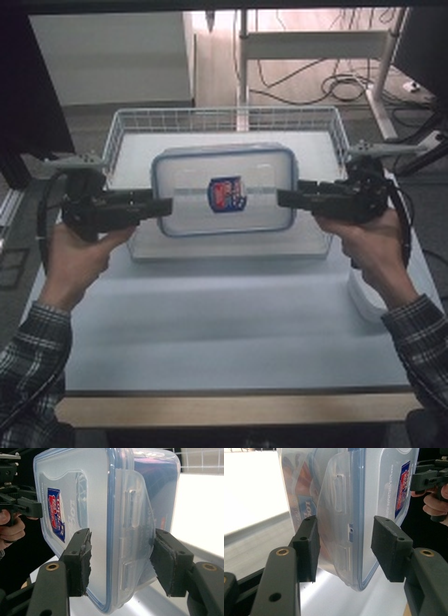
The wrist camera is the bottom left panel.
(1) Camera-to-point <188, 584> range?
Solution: 7.2 cm
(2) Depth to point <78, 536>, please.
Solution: 9.1 cm
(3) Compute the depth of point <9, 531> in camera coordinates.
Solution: 27.1 cm
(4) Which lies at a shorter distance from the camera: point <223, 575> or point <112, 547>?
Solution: point <223, 575>
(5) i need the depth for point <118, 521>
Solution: 8.3 cm
